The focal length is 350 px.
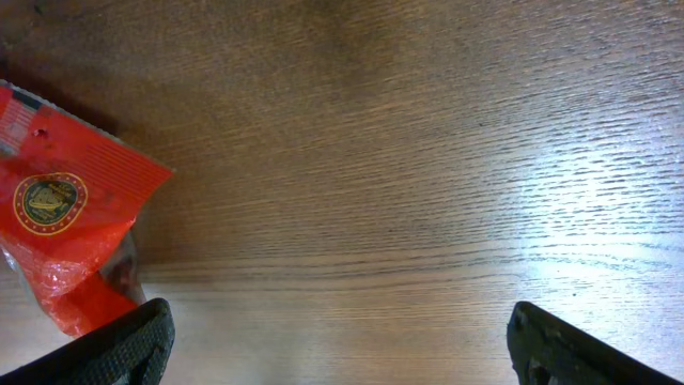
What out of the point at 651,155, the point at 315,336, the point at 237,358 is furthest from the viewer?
the point at 237,358

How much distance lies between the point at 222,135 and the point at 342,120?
0.188 ft

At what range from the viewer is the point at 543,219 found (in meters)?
0.16

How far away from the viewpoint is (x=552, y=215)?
154 mm

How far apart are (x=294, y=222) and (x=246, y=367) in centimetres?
16.5

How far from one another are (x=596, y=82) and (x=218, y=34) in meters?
0.14

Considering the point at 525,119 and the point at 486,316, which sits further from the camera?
the point at 486,316

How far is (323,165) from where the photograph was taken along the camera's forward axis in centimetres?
16.1

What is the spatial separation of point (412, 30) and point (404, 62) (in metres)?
0.01

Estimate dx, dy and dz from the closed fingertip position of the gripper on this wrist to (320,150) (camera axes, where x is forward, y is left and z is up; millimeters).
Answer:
(62, 8, 53)

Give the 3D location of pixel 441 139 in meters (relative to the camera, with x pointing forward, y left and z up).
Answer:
(0.144, -0.043, 0.021)

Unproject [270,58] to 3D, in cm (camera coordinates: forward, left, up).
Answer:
(13.7, 2.7, 5.3)

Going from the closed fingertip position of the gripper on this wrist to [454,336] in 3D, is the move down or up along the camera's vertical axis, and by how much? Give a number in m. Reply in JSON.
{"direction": "down", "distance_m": 0.054}

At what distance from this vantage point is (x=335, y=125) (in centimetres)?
14.9

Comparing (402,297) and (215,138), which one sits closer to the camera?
(215,138)

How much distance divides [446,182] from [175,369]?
0.29 m

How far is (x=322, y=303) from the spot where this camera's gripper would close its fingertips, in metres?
0.13

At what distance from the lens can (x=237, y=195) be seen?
18.0 cm

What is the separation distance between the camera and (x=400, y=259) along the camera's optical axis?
18.4 centimetres

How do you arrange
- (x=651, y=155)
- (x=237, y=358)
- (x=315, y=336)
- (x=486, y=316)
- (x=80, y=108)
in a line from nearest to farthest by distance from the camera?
1. (x=651, y=155)
2. (x=80, y=108)
3. (x=486, y=316)
4. (x=315, y=336)
5. (x=237, y=358)

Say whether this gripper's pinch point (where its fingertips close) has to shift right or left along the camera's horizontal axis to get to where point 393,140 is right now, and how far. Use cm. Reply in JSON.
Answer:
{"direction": "right", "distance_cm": 2.4}

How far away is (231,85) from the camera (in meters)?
0.15

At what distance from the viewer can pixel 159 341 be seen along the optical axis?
89 mm

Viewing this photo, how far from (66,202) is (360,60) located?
0.15 m

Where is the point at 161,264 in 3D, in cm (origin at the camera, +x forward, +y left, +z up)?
(22.3, 11.4, -4.7)

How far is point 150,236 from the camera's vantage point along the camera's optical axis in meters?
0.21

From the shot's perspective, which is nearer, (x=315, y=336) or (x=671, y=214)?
(x=671, y=214)
